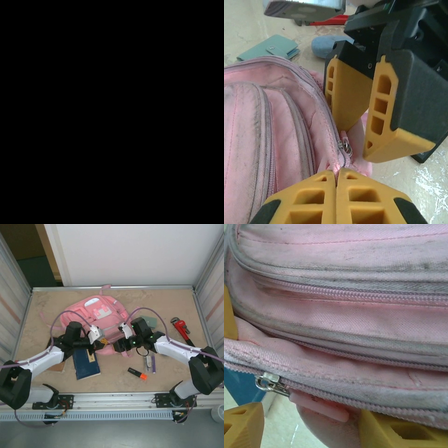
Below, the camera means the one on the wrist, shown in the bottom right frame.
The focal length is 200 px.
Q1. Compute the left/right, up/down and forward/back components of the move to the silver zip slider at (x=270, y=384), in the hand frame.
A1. 0.7 inches left, 0.7 inches up, 0.1 inches back

